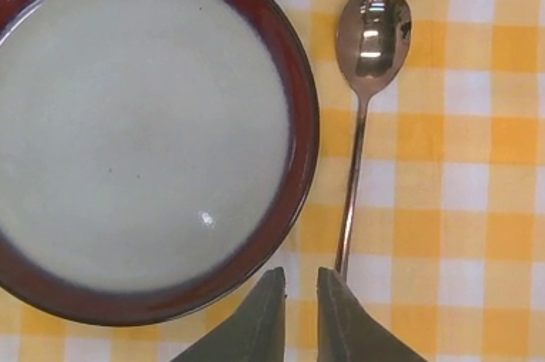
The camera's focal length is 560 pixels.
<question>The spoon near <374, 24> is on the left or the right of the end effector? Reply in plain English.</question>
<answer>To grasp the spoon near <374, 24>, the jaws have to slide right.</answer>
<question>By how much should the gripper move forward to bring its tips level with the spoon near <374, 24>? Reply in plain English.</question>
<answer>The forward distance from the fingertips along the approach axis to the spoon near <374, 24> is 17.1 centimetres.</answer>
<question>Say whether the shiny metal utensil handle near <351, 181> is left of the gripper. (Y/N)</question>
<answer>N</answer>
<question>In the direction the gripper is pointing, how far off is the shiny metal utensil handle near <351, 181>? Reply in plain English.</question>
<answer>To be level with the shiny metal utensil handle near <351, 181>, the gripper must still advance 12.3 centimetres.</answer>
